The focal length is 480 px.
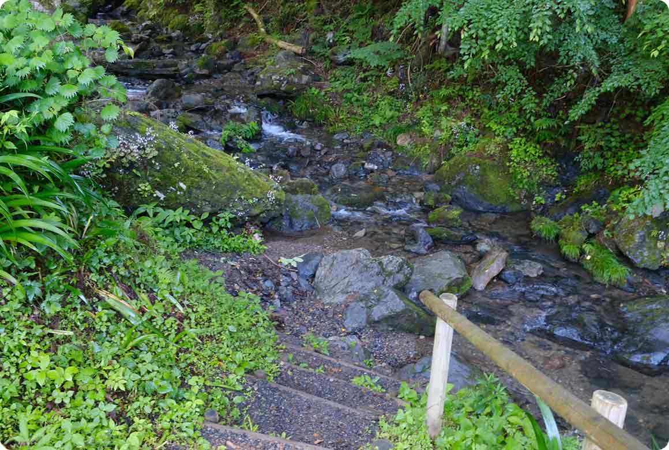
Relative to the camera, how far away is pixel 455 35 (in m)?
11.8

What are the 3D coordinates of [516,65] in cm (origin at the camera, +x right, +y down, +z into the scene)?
(369, -323, 972)

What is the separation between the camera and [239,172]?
6613 millimetres

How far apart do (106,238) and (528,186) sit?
806 centimetres

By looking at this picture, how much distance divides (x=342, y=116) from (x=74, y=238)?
9.88m

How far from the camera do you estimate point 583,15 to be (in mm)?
6598

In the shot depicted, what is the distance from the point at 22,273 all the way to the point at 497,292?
5.72 metres

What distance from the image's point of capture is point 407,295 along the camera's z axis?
6320 mm

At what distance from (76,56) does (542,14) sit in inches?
233

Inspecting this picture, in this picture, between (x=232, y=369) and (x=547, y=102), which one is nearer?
(x=232, y=369)

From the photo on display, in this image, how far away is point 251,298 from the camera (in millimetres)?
5035

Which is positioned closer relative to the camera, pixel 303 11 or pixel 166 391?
pixel 166 391

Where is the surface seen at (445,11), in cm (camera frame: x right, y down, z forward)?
(190, -365, 818)

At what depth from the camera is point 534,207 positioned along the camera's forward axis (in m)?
9.31

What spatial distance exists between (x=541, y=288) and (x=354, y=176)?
4.84m

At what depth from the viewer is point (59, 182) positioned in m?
3.63

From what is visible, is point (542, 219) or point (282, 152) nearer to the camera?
point (542, 219)

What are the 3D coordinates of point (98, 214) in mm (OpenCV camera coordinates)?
(-1936, -83, 3928)

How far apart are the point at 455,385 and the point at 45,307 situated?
347 cm

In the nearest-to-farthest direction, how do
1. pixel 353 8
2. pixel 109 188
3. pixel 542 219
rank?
pixel 109 188
pixel 542 219
pixel 353 8

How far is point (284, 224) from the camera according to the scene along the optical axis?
7.75 meters

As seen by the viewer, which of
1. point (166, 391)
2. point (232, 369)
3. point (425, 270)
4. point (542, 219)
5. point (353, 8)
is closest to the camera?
point (166, 391)

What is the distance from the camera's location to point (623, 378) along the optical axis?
531cm
